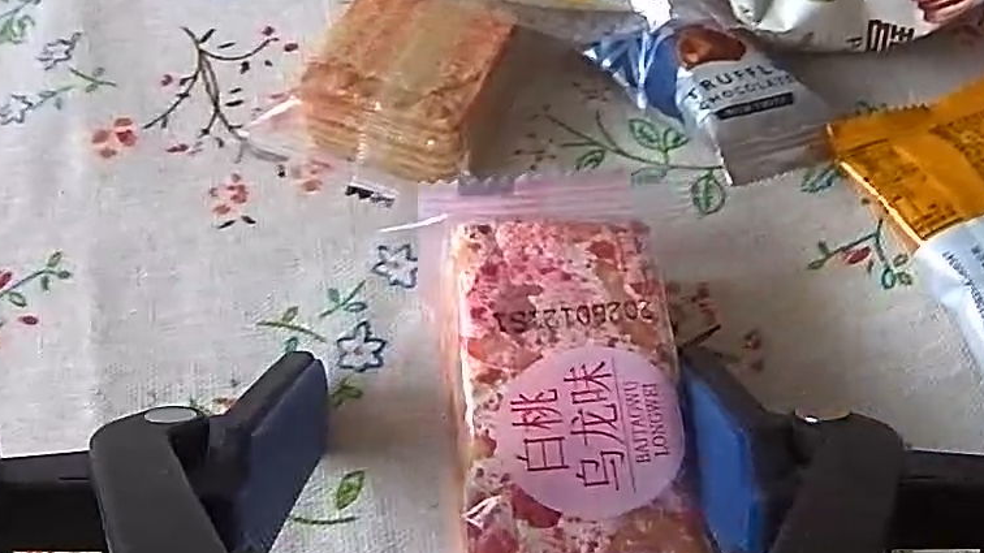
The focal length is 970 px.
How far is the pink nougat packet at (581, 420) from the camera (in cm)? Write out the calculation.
Real span ≈ 3.1 cm
Edge pixels: (462, 437), (680, 407)
Apparent span = √((680 − 462)² + (437 − 407)²) = 220 px
Distance from the camera = focal length × real span ÷ apparent span = 970 × 3.1 ÷ 220 = 13.7 cm
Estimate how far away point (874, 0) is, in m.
0.18
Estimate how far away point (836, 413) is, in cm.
16.3
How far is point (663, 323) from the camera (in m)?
0.14
